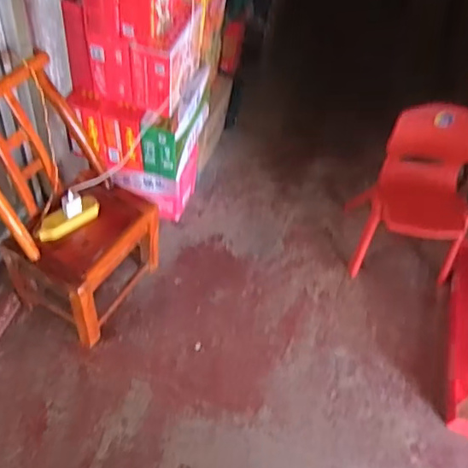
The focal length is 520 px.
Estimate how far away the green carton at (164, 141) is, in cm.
164.7
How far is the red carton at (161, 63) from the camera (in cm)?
148.7
